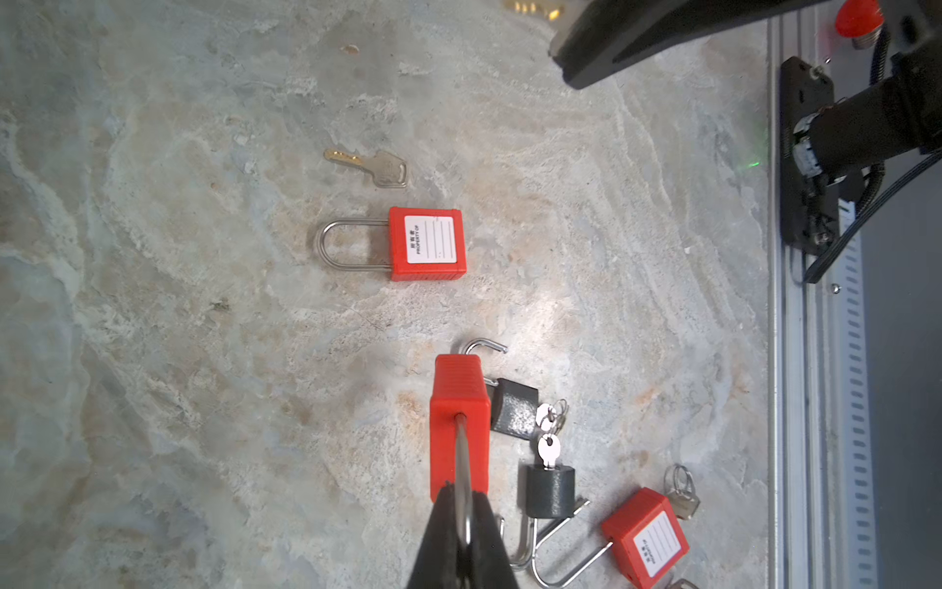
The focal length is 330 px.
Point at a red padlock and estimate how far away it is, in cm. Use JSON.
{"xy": [459, 408], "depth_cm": 10.8}
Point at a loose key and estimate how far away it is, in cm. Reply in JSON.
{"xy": [379, 165], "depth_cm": 21.5}
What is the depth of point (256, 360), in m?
0.18
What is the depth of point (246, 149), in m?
0.20
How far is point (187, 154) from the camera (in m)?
0.18
